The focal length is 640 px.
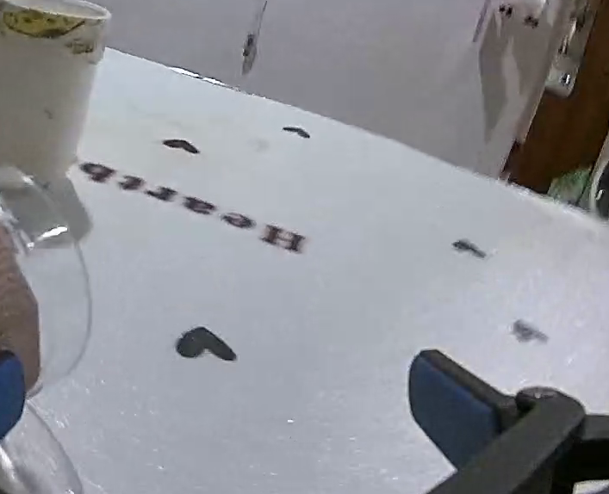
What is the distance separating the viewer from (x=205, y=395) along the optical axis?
0.754 ft

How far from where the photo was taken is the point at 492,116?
1.238 meters

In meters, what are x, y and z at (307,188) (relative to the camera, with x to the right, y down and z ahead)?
(0.002, -0.042, 0.469)

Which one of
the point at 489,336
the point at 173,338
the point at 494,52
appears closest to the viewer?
the point at 173,338

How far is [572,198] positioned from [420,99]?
2.191 metres

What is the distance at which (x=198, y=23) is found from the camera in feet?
4.020

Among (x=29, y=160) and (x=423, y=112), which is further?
(x=423, y=112)

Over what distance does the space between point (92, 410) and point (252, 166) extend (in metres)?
0.298

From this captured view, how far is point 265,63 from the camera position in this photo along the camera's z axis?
1243 mm

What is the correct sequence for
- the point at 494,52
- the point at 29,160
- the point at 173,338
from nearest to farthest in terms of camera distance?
the point at 173,338 < the point at 29,160 < the point at 494,52

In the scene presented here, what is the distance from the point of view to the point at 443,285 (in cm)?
39.2

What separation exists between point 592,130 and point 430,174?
2924 millimetres

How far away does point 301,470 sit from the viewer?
0.693 feet

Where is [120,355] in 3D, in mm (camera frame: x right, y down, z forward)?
(-68, 42, 232)

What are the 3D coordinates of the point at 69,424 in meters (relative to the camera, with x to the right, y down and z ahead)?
(-0.074, 0.058, 0.191)

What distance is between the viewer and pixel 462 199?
57.9 centimetres

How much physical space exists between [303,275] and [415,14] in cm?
97.5

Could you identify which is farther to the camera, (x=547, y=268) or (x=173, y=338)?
(x=547, y=268)

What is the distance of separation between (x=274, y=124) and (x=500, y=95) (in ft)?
2.526

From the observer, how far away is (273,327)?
28.8 cm

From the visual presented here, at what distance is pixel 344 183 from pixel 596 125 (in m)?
3.076

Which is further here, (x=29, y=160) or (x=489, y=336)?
(x=489, y=336)

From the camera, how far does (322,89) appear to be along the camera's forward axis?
125.3 cm
